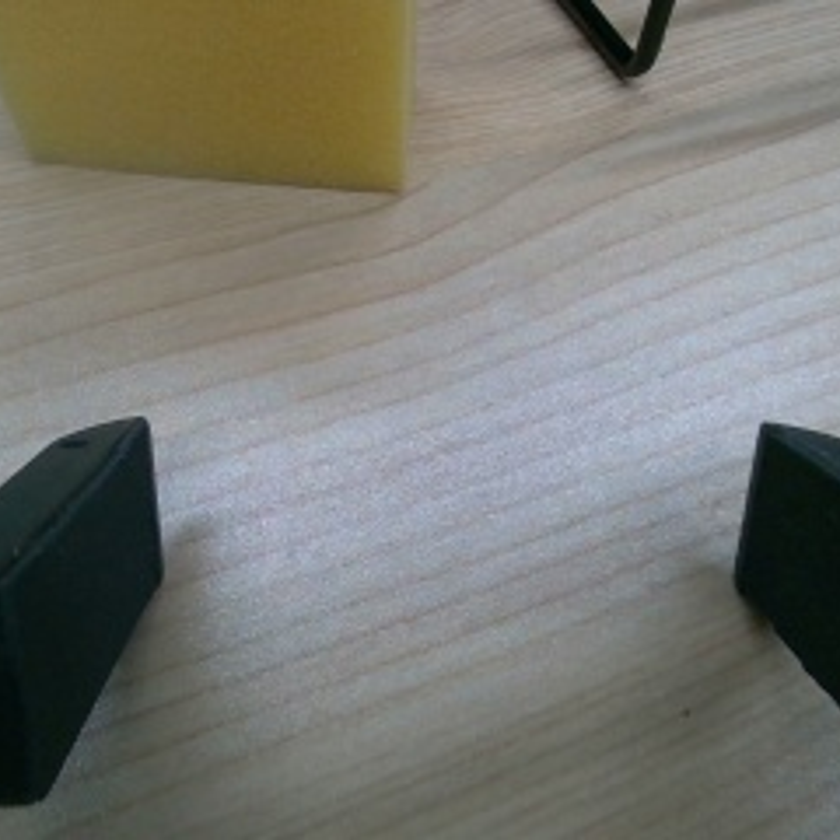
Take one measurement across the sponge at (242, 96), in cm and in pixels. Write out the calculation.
Real size ≈ 6.8 cm
Opposite edges: (5, 96), (411, 96)
Size in the image = 411 − 5 = 406 px
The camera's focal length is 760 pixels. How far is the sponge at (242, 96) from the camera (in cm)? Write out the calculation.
Distance from the camera = focal length × real size / size in the image = 760 × 6.8 / 406 = 12.7 cm
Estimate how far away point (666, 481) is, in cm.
10.9
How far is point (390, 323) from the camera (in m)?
0.122
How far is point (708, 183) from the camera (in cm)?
13.7
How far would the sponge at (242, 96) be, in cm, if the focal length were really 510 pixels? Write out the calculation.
Distance from the camera = focal length × real size / size in the image = 510 × 6.8 / 406 = 8.5 cm
